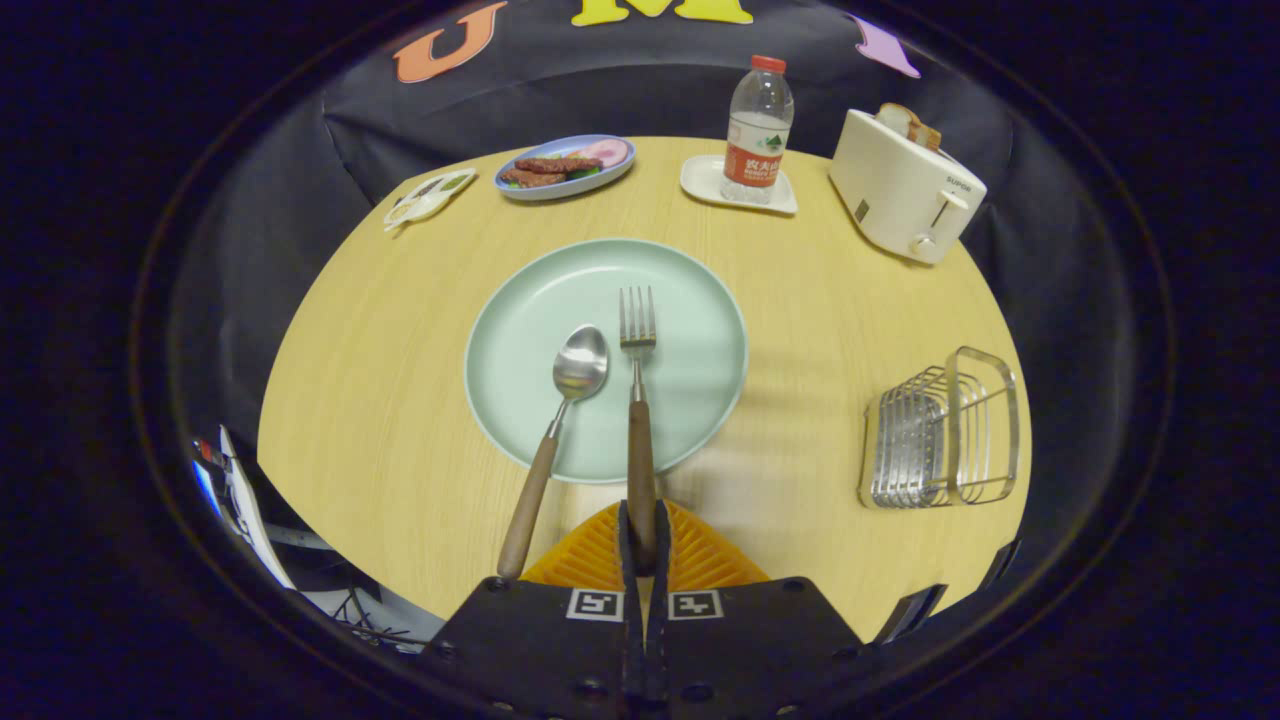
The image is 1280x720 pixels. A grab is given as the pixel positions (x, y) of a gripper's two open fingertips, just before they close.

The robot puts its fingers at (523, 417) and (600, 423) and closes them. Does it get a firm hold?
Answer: Yes

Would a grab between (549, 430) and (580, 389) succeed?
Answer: No

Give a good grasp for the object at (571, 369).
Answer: [[539, 403], [591, 416]]

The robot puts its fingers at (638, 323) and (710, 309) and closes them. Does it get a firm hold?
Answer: No

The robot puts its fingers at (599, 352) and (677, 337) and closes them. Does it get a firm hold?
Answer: Yes

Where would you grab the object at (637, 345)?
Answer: [[605, 341], [670, 338]]

